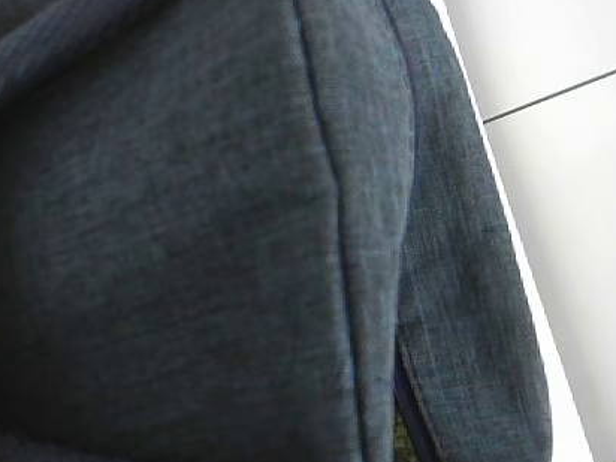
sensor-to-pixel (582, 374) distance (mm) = 732
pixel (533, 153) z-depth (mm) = 726
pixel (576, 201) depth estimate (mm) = 711
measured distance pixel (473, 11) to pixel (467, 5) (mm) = 9
